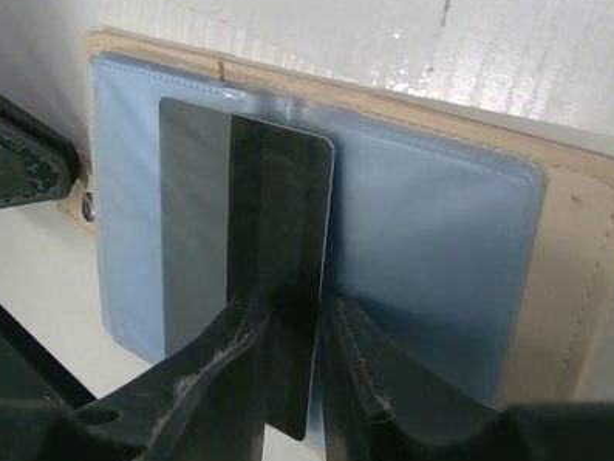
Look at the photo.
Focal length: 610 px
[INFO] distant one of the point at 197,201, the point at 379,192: The point at 197,201
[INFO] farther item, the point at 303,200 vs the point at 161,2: The point at 161,2
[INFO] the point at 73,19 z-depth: 0.192 m
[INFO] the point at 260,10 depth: 0.146 m
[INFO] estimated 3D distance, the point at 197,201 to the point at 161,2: 0.056 m
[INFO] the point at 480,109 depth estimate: 0.119 m
